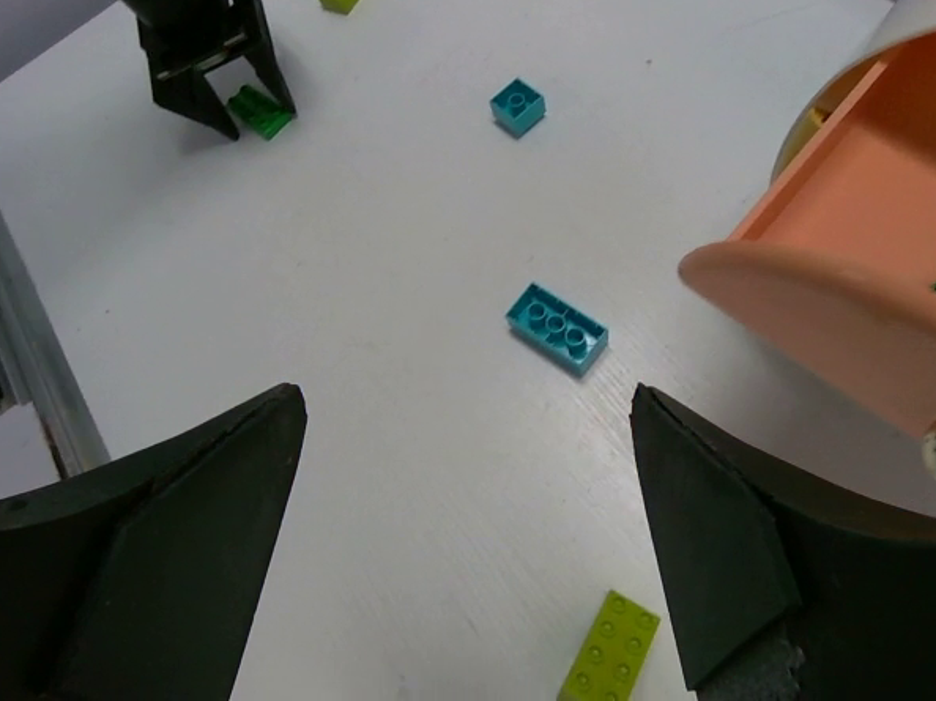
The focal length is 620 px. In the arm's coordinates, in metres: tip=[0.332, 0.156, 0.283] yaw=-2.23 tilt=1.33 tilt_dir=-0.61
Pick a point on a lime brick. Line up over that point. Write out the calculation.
Lime brick: at (610, 660)
Where the gripper would land: (553, 534)
Offset right in the picture: about 0.030 m
Offset up in the picture: about -0.069 m
Picture right, in the arm's axes = (cos(yaw), sin(yaw)) = (cos(-2.23), sin(-2.23)) = (-0.612, -0.790)
Picture up, in the arm's axes = (-sin(yaw), cos(yaw)) = (0.790, -0.612)
Move = offset right * picture right + offset up * picture up = 0.030 * (-0.612, -0.790) + (-0.069) * (0.790, -0.612) = (-0.073, 0.019) m
Target = tip + move = (0.332, 0.156) + (-0.073, 0.019) = (0.259, 0.175) m
Length of the move = sqrt((-0.073)^2 + 0.019^2) = 0.075 m
Lined up already (within 0.02 m)? 0.075 >= 0.02, so no
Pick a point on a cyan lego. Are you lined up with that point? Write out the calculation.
Cyan lego: at (558, 330)
Where the gripper would land: (553, 534)
Offset right in the picture: about 0.009 m
Offset up in the picture: about 0.132 m
Picture right, in the arm's axes = (cos(yaw), sin(yaw)) = (cos(-2.23), sin(-2.23)) = (-0.612, -0.790)
Picture up, in the arm's axes = (-sin(yaw), cos(yaw)) = (0.790, -0.612)
Move = offset right * picture right + offset up * picture up = 0.009 * (-0.612, -0.790) + 0.132 * (0.790, -0.612) = (0.099, -0.088) m
Target = tip + move = (0.332, 0.156) + (0.099, -0.088) = (0.431, 0.068) m
Length of the move = sqrt(0.099^2 + (-0.088)^2) = 0.132 m
Lined up (within 0.02 m)? 0.132 >= 0.02, so no
